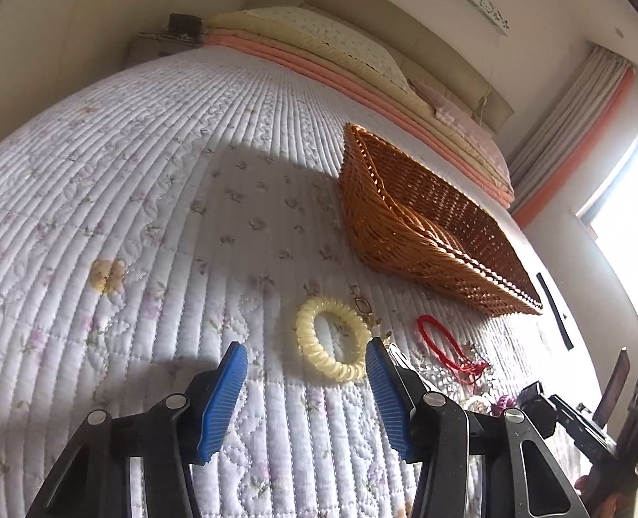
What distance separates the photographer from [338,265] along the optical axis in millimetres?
214

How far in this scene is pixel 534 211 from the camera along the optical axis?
5.633ft

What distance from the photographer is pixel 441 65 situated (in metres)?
1.33

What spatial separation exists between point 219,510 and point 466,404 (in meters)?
0.19

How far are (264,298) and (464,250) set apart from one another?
318 mm

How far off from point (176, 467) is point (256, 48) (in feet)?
3.68

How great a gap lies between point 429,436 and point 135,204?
0.637 feet

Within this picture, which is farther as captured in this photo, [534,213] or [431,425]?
[534,213]

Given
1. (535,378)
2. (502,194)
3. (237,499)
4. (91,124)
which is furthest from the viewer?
(502,194)

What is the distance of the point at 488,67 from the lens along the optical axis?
4.557 feet

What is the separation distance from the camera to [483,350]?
24.4 centimetres

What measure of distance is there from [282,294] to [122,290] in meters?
0.09

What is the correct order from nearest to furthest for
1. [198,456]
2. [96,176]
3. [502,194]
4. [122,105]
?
1. [198,456]
2. [96,176]
3. [122,105]
4. [502,194]

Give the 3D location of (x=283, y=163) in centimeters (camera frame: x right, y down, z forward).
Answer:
(-3.6, -10.1, 28.2)

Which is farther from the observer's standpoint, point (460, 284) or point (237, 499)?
point (460, 284)

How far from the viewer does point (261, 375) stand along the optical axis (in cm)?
12.7

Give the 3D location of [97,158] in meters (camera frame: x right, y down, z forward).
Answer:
(-0.170, -0.083, 0.158)

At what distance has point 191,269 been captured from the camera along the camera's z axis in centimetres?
14.5

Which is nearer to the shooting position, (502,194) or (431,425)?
(431,425)

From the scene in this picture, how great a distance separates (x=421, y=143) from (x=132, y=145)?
1113 millimetres

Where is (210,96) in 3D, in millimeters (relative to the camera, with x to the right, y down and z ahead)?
(-151, -236, 332)

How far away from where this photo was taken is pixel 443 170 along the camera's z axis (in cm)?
88.3

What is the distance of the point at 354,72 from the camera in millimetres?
921
